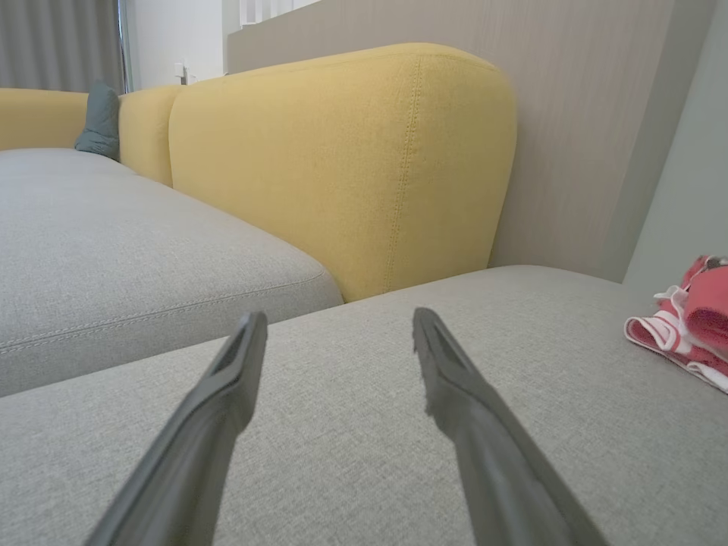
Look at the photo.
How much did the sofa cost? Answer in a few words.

Can't tell from the photo.

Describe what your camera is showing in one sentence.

Two gripper fingers reach over a grey seat, with a yellow sofa back behind it, a bundle of red and white fabric at the right, and a dark cushion in the distance.

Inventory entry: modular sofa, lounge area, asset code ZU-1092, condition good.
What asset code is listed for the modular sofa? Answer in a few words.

ZU-1092

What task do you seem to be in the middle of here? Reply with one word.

Tidying

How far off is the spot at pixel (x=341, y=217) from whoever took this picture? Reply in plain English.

Roughly 62.2 cm.

